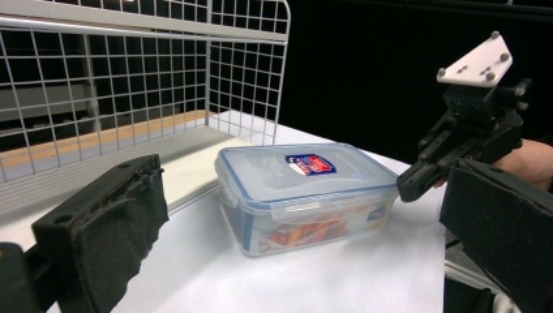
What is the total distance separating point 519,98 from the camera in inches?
9.33

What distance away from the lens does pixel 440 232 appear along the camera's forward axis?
34.4 cm

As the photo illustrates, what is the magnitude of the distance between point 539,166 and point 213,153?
0.40m

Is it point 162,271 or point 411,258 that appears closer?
point 162,271

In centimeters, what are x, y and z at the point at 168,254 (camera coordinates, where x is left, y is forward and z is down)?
(10.0, 26.3, 9.1)

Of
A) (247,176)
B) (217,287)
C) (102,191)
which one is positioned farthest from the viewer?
(247,176)

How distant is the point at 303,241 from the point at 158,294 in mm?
138

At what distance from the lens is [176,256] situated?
0.26 m

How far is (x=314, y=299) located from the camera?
0.779 feet

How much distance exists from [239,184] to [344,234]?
0.13m

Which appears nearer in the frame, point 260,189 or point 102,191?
point 102,191

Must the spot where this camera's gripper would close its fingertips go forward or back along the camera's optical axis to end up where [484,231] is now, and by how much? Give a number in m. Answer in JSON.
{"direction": "back", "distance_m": 0.036}

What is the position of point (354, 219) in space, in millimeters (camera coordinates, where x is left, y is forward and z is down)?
(-82, 301, 67)

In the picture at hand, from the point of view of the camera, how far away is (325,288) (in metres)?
0.25

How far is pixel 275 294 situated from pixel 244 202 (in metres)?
0.08

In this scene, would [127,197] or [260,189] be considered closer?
[127,197]

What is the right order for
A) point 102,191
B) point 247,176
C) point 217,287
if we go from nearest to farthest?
point 102,191
point 217,287
point 247,176

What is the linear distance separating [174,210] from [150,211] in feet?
0.84

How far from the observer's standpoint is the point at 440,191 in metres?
0.45

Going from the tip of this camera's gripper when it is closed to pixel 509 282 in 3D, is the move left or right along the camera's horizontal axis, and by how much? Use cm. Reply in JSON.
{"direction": "right", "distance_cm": 4.8}

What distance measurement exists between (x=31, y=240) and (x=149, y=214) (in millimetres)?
242

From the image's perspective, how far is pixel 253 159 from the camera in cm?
31.7

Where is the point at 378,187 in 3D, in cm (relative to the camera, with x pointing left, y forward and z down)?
(-10.6, 29.4, 3.2)

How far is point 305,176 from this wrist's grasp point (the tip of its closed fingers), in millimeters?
184

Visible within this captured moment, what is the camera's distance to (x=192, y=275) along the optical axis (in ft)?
0.80

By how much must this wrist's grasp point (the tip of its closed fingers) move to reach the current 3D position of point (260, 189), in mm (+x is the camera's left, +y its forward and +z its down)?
(25, 149, 28)

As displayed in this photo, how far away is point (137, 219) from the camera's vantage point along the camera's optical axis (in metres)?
0.07
